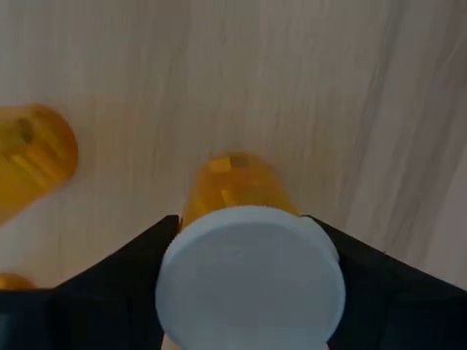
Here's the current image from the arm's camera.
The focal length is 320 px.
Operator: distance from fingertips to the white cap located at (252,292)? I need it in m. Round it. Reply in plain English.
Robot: Distance from the claw tips to the white cap located at (252,292) is estimated at 0.04 m.
